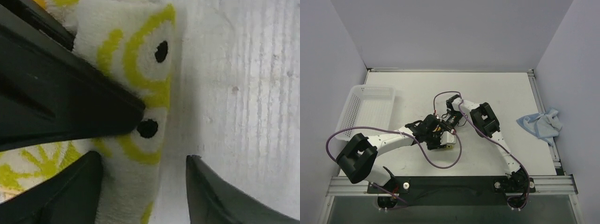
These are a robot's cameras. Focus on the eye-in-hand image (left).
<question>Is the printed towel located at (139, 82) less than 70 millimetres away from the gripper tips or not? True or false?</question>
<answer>True</answer>
